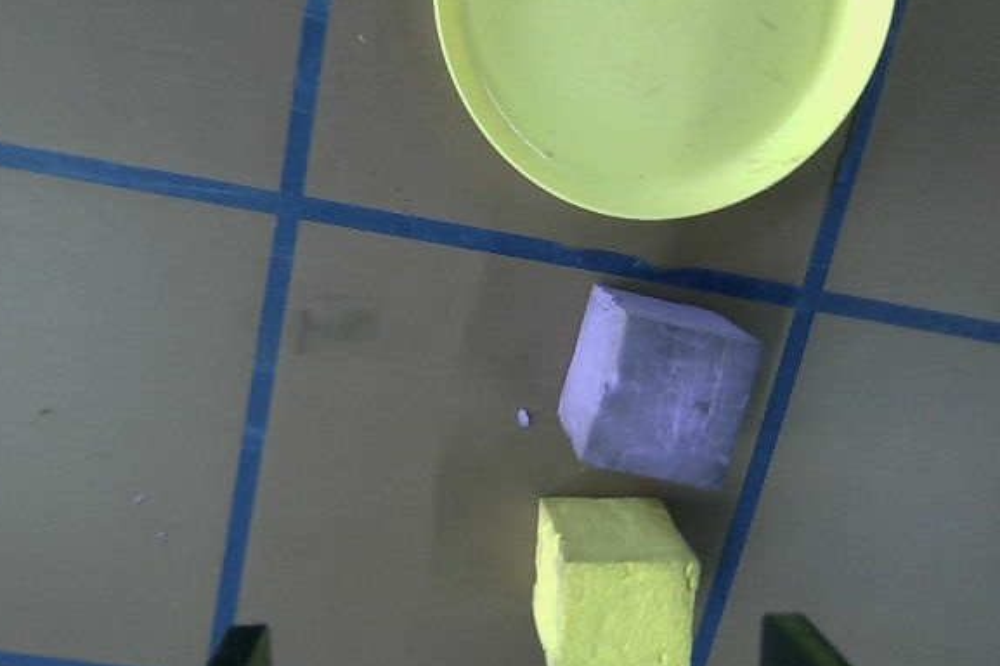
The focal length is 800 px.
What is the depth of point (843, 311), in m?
0.37
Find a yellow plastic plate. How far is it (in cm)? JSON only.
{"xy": [655, 68], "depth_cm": 33.4}
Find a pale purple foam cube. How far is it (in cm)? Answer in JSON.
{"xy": [655, 398], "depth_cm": 31.3}
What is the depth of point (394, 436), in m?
0.37
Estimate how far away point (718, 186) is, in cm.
33.8
